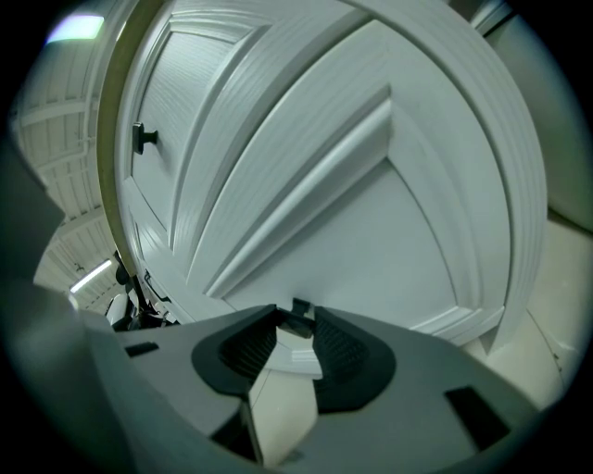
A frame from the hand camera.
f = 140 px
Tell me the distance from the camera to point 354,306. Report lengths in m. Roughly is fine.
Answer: The depth is 0.10 m.
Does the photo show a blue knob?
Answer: Nope.
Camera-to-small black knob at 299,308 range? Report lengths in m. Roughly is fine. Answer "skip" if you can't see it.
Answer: I'd estimate 0.11 m.
